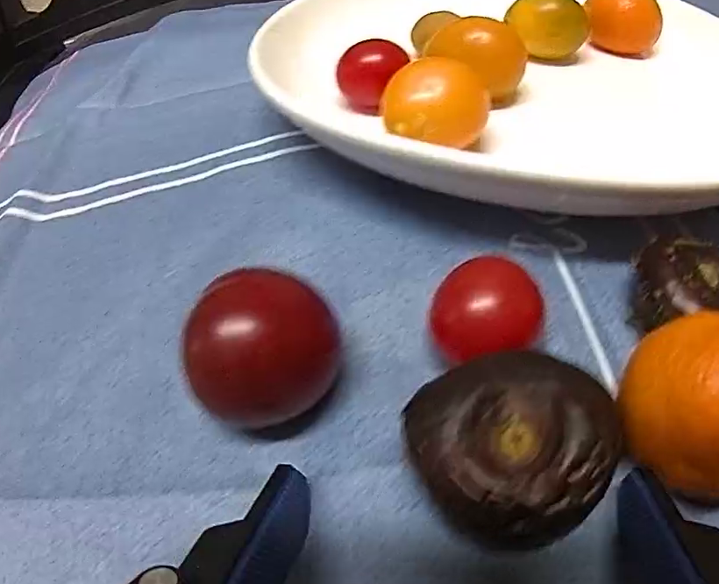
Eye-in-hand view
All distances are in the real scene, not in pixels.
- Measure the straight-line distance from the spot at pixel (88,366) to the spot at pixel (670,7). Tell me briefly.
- About 34 centimetres, straight-line.
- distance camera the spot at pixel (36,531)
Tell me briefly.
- Its depth is about 12 centimetres.
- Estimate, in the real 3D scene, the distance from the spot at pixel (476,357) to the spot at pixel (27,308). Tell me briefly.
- I get 17 centimetres.
